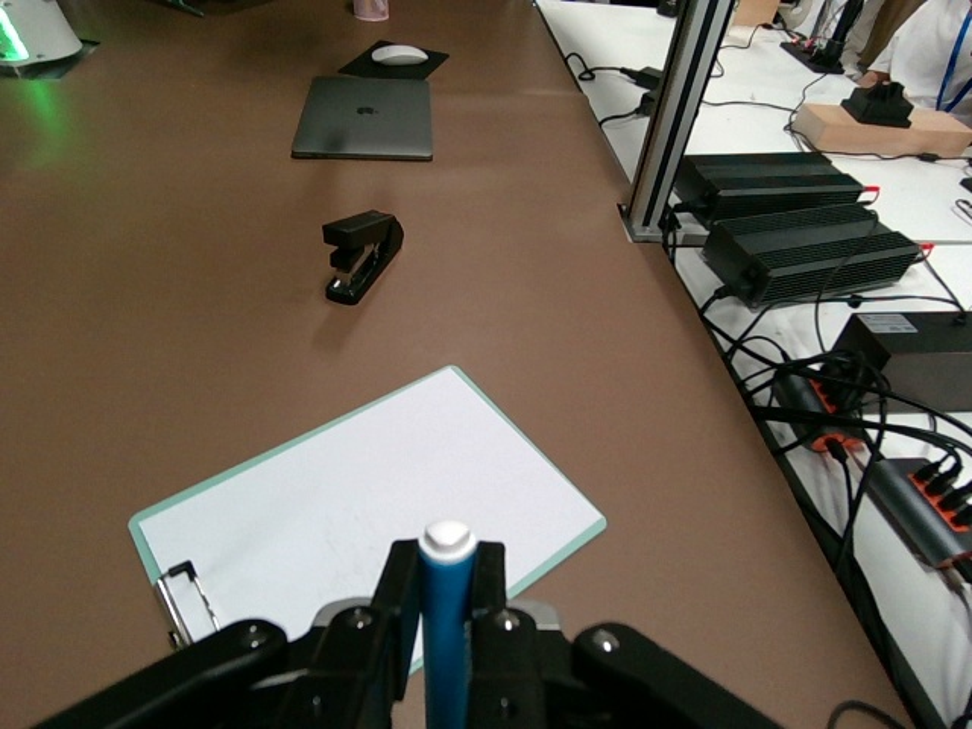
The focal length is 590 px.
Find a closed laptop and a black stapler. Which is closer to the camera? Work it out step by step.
Closed laptop: pixel (366, 119), depth ≈ 96.9 cm
Black stapler: pixel (363, 255), depth ≈ 66.1 cm
Comparison: 66.1 < 96.9
Closer: black stapler
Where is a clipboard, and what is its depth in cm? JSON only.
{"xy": [366, 511], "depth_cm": 47.0}
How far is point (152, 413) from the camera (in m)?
0.521
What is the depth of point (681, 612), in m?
0.435
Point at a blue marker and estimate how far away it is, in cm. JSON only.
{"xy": [445, 632], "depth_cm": 14.9}
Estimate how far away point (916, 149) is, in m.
1.101
